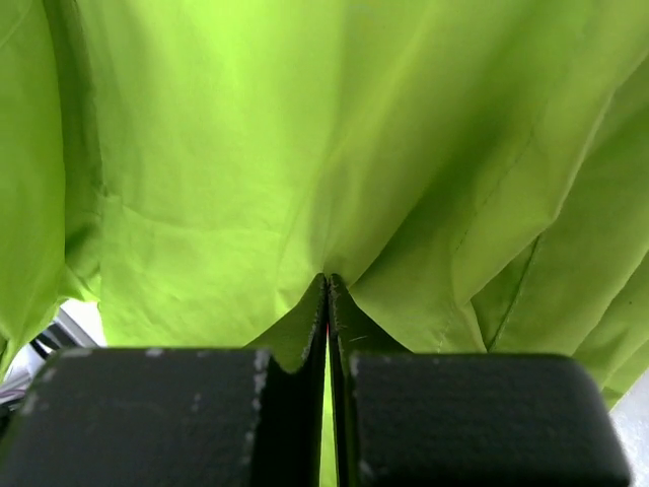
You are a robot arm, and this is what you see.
Please compare pixel [351, 167] and pixel [118, 94] and say which is nearer to the camera. -> pixel [351, 167]
Can you tell if pixel [116, 59] is more than 9 centimetres away from the camera? Write 1 for yes and 0 for no. -> 1
Pixel [340, 141] vs pixel [157, 239]: is the first one nearer the camera? Write 1 for yes and 0 for no. -> 1
Could you estimate how much farther pixel [235, 107] is from the camera than pixel [478, 260] in centimetres? -> 3
